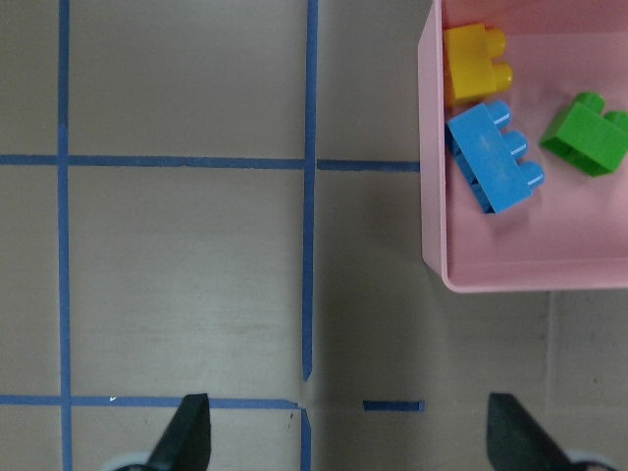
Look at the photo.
- How far past the fingertips, in the pointing direction, is the blue block at pixel <487, 154>? Report lengths in millimeters. Number only.
= 260
- Is the green block at pixel <590, 139> beyond where the jaws end up after a 700 mm advance along their pointing direction?
= No
- To center the green block at pixel <590, 139> on the gripper's axis, what sideways and vertical motion is required? Report lengths in millimeters. Number only. Positive means left and down.
= -230, -116
